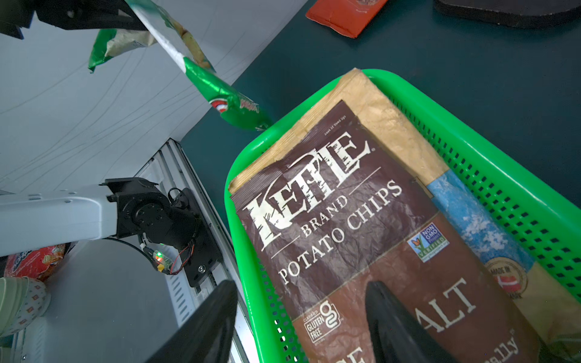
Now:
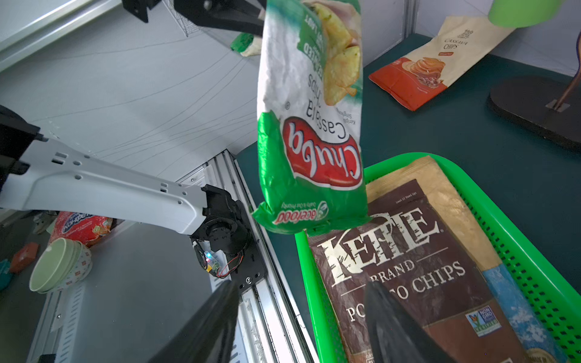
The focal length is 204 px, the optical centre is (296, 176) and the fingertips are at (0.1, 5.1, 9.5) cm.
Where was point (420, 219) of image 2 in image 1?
[349, 143]
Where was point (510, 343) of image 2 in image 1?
[462, 260]
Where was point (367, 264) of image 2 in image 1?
[296, 214]
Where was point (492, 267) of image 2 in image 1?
[437, 176]
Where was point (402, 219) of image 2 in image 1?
[329, 150]
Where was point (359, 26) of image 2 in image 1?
out of view
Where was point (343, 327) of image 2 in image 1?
[280, 293]
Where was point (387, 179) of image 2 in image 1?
[315, 112]
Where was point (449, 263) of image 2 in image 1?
[383, 185]
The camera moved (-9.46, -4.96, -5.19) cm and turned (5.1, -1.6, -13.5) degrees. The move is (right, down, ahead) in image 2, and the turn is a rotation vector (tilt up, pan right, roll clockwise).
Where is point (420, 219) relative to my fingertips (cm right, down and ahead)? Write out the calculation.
Same point in image 1: (349, 143)
Lens distortion: small
Corrected for the turn = (349, 143) rotated by (-5.1, 1.6, 13.5) degrees = (359, 175)
Disparity in x = 359 − 420 = -61 px
Pixels from centre = 359 − 296 = 63 px
Depth = (focal length × move right − pixels from centre × move ahead) ÷ disparity = (204 × (-9.46) − 63 × (-5.19)) ÷ (-61) = (-1929.84 − (-326.97)) ÷ (-61) = -1602.87 ÷ (-61) = 26.3 cm
Right of the camera ≈ 16.0 cm
Down from the camera ≈ 5.1 cm
Offset = (right, down, depth) − fingertips = (16.0, 5.1, 26.3) − (0.1, 5.1, 9.5) = (15.9, 0.0, 16.8) cm
Between the fingers? no
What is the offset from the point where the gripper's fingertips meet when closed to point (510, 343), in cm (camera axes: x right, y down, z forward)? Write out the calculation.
Same point in image 1: (462, 260)
Lens distortion: small
Corrected for the turn = (462, 260) rotated by (-5.1, 1.6, 13.5) degrees = (452, 325)
Disparity in x = 452 − 510 = -58 px
Pixels from centre = 452 − 296 = 156 px
Depth = (focal length × move right − pixels from centre × move ahead) ÷ disparity = (204 × (-9.46) − 156 × (-5.19)) ÷ (-58) = (-1929.84 − (-809.64)) ÷ (-58) = -1120.2 ÷ (-58) = 19.3 cm
Right of the camera ≈ 20.2 cm
Down from the camera ≈ 14.8 cm
Offset = (right, down, depth) − fingertips = (20.2, 14.8, 19.3) − (0.1, 5.1, 9.5) = (20.1, 9.7, 9.8) cm
Between the fingers? no
